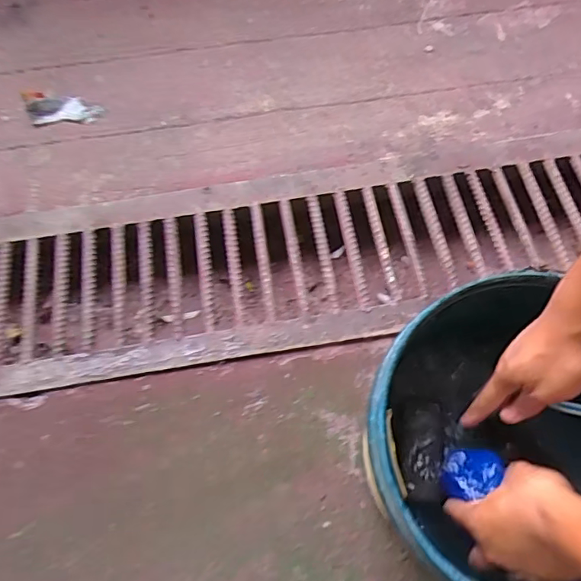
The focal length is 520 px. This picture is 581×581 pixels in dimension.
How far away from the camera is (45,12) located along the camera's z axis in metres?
1.235

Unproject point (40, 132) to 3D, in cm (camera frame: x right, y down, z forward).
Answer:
(-49.7, -31.5, 104.5)

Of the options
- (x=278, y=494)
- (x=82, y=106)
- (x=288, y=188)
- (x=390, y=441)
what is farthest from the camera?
(x=82, y=106)

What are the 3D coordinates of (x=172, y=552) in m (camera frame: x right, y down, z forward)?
(-0.157, 0.349, 0.699)

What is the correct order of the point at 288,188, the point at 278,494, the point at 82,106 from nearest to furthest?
the point at 278,494 → the point at 288,188 → the point at 82,106

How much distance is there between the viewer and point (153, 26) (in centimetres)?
114.8

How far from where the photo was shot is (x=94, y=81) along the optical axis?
1092 mm

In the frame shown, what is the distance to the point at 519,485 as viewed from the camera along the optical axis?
446mm

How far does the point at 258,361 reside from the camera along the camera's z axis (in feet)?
2.659

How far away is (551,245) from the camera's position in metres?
1.015

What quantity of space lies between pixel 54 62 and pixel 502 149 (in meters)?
0.943

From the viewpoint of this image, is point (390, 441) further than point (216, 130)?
No

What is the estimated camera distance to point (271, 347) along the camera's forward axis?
0.814 metres

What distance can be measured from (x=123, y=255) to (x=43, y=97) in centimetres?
38.6

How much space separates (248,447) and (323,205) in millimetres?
440

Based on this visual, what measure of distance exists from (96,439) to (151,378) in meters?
0.116

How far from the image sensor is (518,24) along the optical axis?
1094mm

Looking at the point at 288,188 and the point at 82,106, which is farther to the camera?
the point at 82,106

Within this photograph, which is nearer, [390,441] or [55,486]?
[390,441]

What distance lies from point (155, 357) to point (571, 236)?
80.0 centimetres

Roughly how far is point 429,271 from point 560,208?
271 mm

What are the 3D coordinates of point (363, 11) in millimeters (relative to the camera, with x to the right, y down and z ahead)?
(159, -608, 1145)

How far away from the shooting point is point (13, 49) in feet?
3.797
